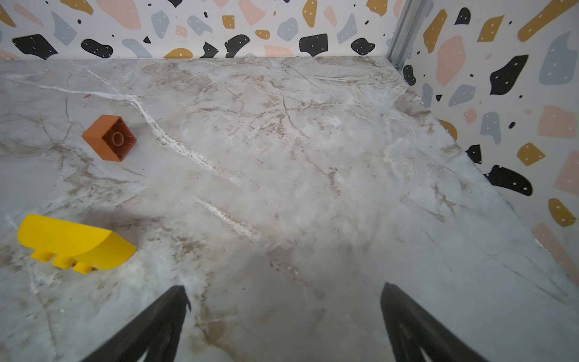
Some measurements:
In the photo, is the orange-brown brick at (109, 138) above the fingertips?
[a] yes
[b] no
a

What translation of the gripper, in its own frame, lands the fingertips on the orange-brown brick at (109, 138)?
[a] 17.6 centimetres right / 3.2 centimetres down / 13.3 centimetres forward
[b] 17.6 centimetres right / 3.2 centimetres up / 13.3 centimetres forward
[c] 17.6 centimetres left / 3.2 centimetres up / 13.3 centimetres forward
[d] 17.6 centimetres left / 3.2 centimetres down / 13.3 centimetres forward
c

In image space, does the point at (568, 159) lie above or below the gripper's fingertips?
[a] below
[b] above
b

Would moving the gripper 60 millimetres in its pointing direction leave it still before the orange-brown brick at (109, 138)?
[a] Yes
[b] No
a

